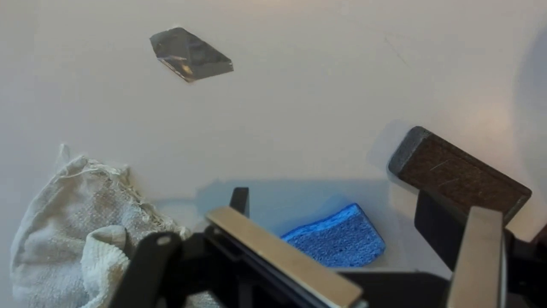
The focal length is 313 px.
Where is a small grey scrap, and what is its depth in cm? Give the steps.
Position in the image: (190, 55)
Edge pixels: (156, 33), (215, 75)
Span in pixels = sqrt((215 - 156)^2 + (75 - 33)^2) = 72 px
True span: about 6.3 cm
Depth = focal length * true span / span in pixels = 313 * 6.3 / 72 = 27.4 cm
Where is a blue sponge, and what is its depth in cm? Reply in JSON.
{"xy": [342, 239], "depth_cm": 32.4}
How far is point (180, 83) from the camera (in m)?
0.29
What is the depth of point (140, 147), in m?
0.31
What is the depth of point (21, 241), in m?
0.33
